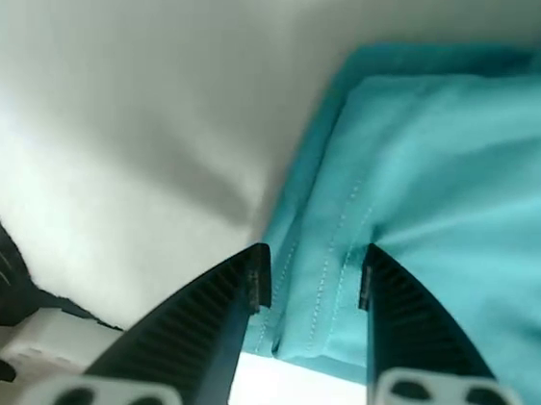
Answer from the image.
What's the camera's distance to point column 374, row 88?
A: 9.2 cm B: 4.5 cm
A
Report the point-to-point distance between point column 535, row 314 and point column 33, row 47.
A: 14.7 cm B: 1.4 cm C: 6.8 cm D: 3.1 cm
A
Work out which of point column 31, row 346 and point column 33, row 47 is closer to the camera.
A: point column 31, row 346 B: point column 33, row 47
B
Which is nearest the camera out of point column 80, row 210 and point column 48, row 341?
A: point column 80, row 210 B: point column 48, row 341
A
